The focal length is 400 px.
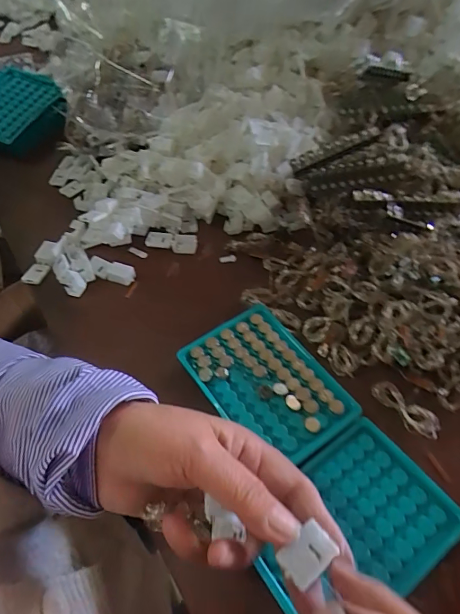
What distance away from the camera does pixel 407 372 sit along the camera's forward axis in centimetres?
33.8

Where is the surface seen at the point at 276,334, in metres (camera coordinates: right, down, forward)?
(0.042, 0.025, 0.358)

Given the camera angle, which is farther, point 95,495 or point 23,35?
point 23,35

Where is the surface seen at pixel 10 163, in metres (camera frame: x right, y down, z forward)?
(-0.325, -0.212, 0.584)

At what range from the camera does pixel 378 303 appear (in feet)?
1.204

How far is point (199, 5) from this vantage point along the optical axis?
0.553 metres

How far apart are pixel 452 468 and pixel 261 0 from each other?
0.538 meters

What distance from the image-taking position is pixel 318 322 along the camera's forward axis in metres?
0.375

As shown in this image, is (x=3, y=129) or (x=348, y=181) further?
(x=3, y=129)

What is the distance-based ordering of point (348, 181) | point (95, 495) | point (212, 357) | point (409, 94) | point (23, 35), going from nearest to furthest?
1. point (95, 495)
2. point (212, 357)
3. point (348, 181)
4. point (409, 94)
5. point (23, 35)

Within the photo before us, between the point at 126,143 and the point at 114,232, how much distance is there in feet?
0.535

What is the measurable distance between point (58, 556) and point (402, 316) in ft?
1.083

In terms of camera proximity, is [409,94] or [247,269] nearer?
[247,269]

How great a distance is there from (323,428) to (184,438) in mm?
141

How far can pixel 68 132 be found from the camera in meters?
0.538

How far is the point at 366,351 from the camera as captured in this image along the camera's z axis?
0.365 m

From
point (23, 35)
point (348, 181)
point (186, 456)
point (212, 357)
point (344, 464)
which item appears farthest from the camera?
point (23, 35)

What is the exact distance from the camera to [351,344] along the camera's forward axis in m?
0.370

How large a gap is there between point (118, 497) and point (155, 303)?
21.3 centimetres

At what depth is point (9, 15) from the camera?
89.7 cm

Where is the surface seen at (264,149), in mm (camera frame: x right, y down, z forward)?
(38, -178, 453)

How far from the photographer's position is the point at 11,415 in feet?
0.768

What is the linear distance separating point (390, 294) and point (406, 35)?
36.4 centimetres
